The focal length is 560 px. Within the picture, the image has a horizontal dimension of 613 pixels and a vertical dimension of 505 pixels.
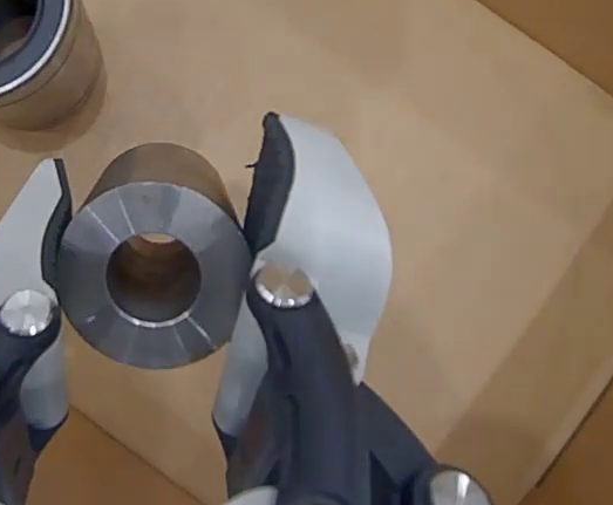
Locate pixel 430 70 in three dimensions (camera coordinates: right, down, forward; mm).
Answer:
(43, -63, 206)

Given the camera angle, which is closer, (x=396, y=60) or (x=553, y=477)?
(x=396, y=60)

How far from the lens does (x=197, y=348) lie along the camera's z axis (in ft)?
0.37

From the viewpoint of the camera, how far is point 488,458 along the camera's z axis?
0.23m

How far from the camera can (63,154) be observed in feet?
0.59

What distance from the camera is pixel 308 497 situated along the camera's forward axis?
0.07 meters

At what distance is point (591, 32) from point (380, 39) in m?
0.06

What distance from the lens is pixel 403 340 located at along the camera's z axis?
21.5 cm

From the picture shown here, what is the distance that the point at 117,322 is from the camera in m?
0.11

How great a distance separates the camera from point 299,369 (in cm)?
8.3

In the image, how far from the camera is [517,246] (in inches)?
8.67

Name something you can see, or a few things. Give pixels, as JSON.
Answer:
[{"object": "steel sleeve", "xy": [156, 281]}]

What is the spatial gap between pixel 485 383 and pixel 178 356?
5.59 inches

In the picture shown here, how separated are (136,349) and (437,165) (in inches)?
5.39

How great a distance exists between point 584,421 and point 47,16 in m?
0.22

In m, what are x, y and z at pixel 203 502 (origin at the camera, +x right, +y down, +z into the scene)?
(-0.036, 0.087, 0.205)
